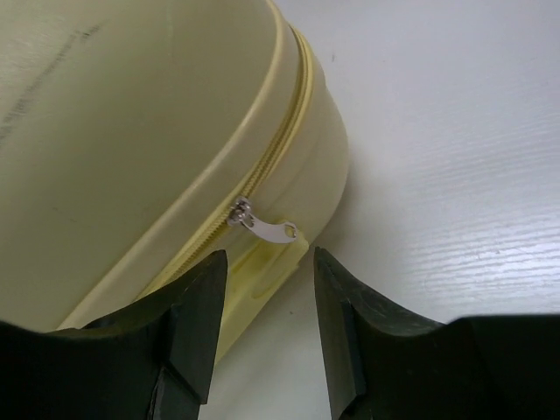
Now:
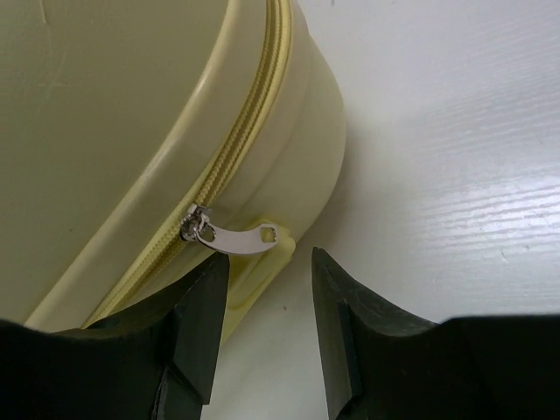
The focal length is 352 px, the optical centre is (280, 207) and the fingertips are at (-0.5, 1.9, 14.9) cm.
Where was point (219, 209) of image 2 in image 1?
[255, 204]
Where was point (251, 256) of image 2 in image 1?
[276, 247]
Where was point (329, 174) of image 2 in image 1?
[336, 188]
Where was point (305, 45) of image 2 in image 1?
[323, 91]
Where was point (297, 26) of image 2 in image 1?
[318, 76]
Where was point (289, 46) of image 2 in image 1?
[312, 87]
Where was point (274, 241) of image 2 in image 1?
[294, 237]
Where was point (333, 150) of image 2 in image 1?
[340, 168]
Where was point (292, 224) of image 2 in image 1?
[305, 230]
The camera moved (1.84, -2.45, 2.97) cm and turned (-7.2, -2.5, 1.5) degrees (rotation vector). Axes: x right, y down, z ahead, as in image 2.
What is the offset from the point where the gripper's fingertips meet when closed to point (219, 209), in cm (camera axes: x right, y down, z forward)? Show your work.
Match in image 1: (255, 204)
Lens distortion: small
Without the rotation = (255, 204) rotated by (7.2, 2.5, -1.5) degrees = (270, 160)
Parallax in x = 270 - 219 = 51 px
Pixels from centre = 270 - 280 = -10 px
Depth = (focal length · move right - pixels from centre · move ahead) / parallax = (352 · 1.84 - (-10) · 2.97) / 51 = (647.68 - (-29.7)) / 51 = 677.38 / 51 = 13.3 cm
Right of the camera = (x - centre x) · depth / focal length = (219 - 280) · 13.3 / 352 = -2.3 cm
Down from the camera = (y - centre y) · depth / focal length = (209 - 207) · 13.3 / 352 = 0.1 cm
From the fingertips = (right, down, depth) - fingertips = (-2.3, 0.1, 13.3) - (-0.5, 1.9, 14.9) = (-1.8, -1.8, -1.6) cm
Between the fingers? no
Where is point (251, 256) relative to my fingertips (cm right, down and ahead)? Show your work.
Match in image 1: (276, 247)
Lens distortion: small
Without the rotation = (276, 247) rotated by (7.2, 2.5, -1.5) degrees = (292, 202)
Parallax in y = 202 - 256 = -54 px
Pixels from centre = 202 - 207 = -5 px
Depth = (focal length · move down - pixels from centre · move ahead) / parallax = (352 · (-2.45) - (-5) · 2.97) / (-54) = (-862.4 - (-14.85)) / (-54) = -847.55 / (-54) = 15.7 cm
Right of the camera = (x - centre x) · depth / focal length = (251 - 280) · 15.7 / 352 = -1.3 cm
Down from the camera = (y - centre y) · depth / focal length = (256 - 207) · 15.7 / 352 = 2.2 cm
From the fingertips = (right, down, depth) - fingertips = (-1.3, 2.2, 15.7) - (-0.5, 1.9, 14.9) = (-0.8, 0.3, 0.8) cm
Between the fingers? yes
